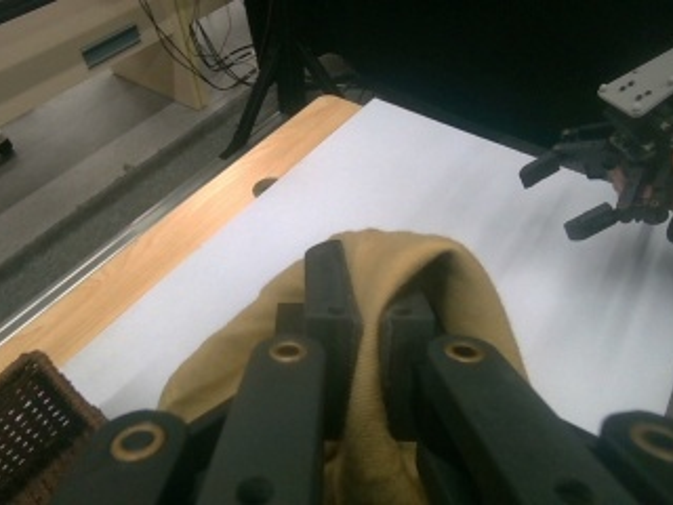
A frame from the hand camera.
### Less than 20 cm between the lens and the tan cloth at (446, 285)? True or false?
true

